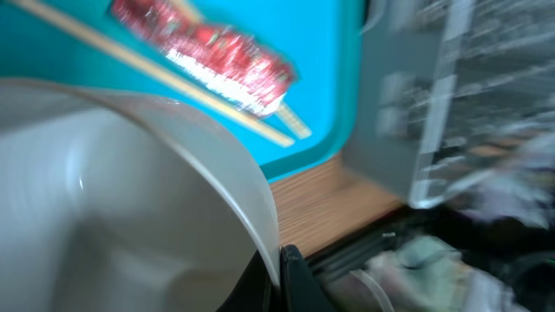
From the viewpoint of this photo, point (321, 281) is 37.9 cm away.
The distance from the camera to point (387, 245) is 44.4 cm.
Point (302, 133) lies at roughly 29.0 cm from the camera.
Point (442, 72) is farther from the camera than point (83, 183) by 9.3 cm.
